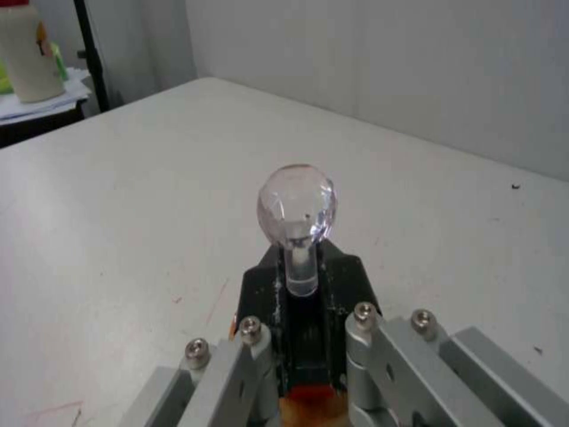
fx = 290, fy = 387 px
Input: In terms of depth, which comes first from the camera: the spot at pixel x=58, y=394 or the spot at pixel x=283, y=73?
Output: The spot at pixel x=58, y=394
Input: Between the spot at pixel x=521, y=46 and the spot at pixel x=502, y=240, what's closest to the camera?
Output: The spot at pixel x=502, y=240
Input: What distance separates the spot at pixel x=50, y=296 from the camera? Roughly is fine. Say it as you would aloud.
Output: Nineteen centimetres
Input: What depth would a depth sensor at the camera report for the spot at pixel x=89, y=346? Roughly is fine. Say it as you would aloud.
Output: Sixteen centimetres
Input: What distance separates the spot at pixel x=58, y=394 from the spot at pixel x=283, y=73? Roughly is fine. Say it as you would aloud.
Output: Thirty-nine centimetres
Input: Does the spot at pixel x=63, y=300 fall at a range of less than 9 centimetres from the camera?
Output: Nope
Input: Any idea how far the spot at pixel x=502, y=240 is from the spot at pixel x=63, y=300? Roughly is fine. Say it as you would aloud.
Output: Thirty centimetres
